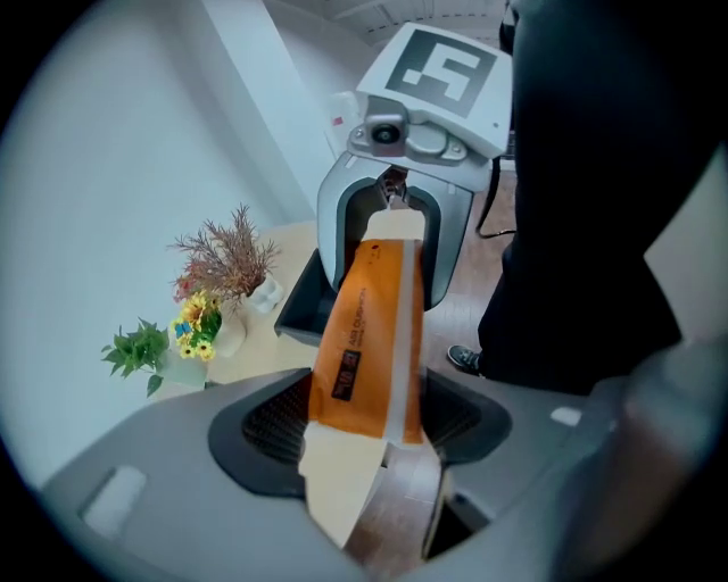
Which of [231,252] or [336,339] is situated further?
[231,252]

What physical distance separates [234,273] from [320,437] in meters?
0.368

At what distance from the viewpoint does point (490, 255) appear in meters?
1.187

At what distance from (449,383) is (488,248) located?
1576 mm

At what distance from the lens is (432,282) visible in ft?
0.390

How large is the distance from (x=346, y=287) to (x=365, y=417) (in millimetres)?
82

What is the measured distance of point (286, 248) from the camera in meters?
0.633

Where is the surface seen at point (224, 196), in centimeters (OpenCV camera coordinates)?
(-78.6, -52.4, 73.5)

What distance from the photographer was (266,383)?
2.42 inches

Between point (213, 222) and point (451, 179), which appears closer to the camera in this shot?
point (451, 179)

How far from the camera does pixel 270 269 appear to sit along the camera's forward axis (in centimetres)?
57.7

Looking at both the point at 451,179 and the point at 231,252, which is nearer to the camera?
the point at 451,179

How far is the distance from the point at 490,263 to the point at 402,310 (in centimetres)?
143.5

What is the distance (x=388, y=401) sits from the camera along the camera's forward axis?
2.82 inches

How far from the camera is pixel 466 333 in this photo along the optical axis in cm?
95.8

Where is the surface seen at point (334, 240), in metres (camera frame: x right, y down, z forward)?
(-0.023, -0.038, 0.129)

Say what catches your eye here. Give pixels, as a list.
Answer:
- carton (370,342)

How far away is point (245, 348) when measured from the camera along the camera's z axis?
1.288 ft
